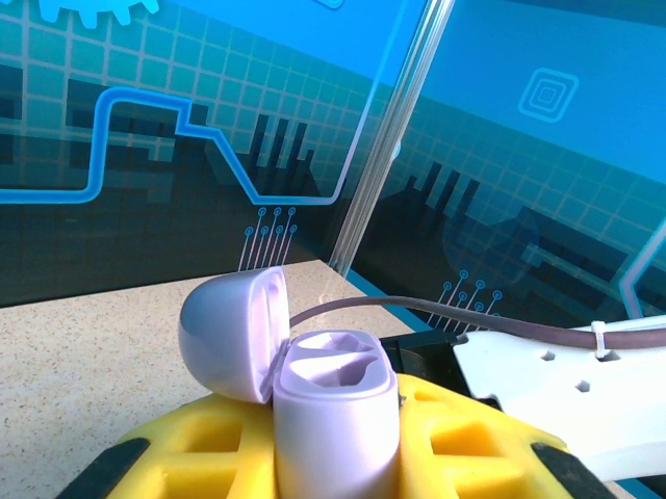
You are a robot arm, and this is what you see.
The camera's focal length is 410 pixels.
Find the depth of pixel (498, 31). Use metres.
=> 0.708 metres.
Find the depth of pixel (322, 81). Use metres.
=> 0.690 metres.
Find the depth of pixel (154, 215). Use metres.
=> 0.595 metres.
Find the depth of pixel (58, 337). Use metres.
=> 0.492 metres.
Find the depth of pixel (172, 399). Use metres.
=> 0.467 metres.
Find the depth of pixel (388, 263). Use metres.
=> 0.904 metres.
